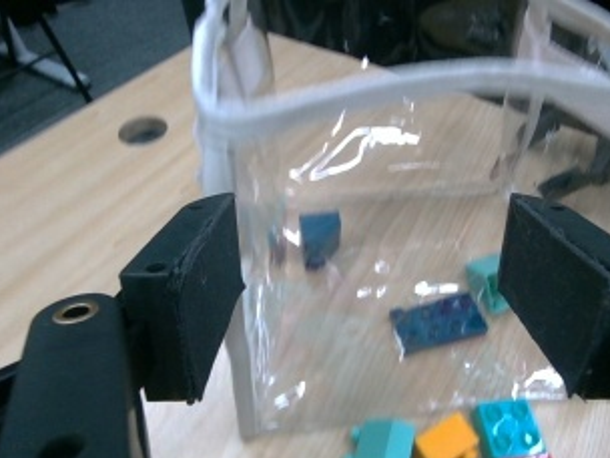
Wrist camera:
If you spun the picture half a turn, which of the blue block at (320, 238) or the orange brick at (446, 448) would sit lower in the frame?
=> the blue block
If your eyes travel down the frame, which of the blue block at (320, 238) or the orange brick at (446, 448) is the final one they meet?
=> the orange brick
To set a block down between the blue block at (320, 238) and the orange brick at (446, 448) in the image, which side of the orange brick at (446, 448) should it go on, left or right?
=> left
Would a robot that believes the teal brick at (382, 448) is further right than the cyan brick at (508, 428) in this view be mistaken?
=> yes
Which half of a non-mirrored copy of this photo contains the orange brick at (446, 448), left or right?
=> right
In a mirror-image copy of this picture, where would the teal brick at (382, 448) be relative to the cyan brick at (508, 428): right or left?
=> right
